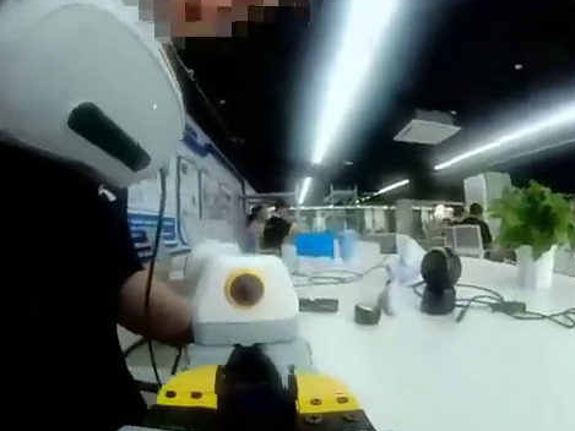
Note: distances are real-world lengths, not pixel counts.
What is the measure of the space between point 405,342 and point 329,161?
5.277 m

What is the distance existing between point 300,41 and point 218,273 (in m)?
2.550

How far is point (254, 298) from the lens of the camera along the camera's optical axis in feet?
0.547

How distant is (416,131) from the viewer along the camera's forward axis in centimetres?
346.8

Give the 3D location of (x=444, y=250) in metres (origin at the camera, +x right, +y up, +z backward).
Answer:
(0.328, -0.063, -0.467)

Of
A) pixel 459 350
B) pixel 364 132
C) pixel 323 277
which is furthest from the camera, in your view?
pixel 364 132

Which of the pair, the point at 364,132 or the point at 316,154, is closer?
the point at 364,132

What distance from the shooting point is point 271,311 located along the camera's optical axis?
0.169 m

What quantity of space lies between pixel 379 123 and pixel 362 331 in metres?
3.871

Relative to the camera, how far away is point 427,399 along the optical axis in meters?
0.188

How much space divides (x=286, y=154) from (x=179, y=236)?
3.108 metres

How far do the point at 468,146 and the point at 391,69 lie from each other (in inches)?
94.90

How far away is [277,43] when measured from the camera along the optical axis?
6.882 feet

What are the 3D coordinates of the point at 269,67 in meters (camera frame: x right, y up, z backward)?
(-0.168, 1.618, -2.496)

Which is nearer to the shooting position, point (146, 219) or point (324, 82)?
point (146, 219)

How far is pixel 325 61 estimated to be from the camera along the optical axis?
2.367 m

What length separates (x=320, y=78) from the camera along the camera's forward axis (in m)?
2.690

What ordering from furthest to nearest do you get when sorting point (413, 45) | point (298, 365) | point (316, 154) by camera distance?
point (316, 154) → point (413, 45) → point (298, 365)

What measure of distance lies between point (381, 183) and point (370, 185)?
0.832 feet

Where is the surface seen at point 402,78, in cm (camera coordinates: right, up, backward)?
(134.0, 160.9, -249.5)

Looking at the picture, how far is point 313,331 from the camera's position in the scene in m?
0.417

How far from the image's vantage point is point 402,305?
53.0cm

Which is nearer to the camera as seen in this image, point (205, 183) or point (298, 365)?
point (298, 365)
